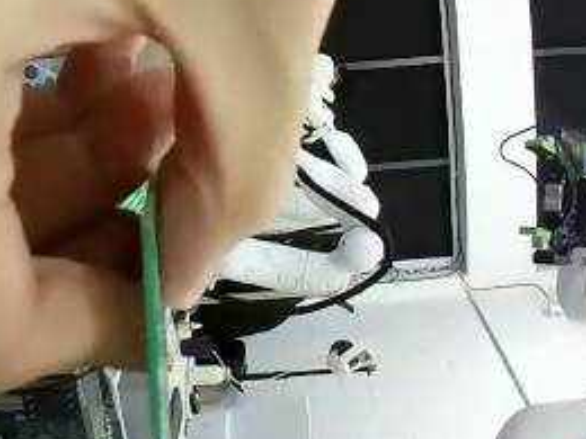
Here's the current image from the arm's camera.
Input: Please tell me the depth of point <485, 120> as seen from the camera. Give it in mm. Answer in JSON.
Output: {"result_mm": 6244}
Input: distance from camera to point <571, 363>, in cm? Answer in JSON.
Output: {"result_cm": 520.6}
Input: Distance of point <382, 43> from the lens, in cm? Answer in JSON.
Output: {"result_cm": 615.7}
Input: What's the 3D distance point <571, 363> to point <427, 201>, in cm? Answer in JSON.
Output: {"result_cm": 188.3}
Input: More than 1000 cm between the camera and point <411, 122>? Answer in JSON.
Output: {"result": false}
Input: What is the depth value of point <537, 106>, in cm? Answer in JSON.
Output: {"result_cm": 622.9}
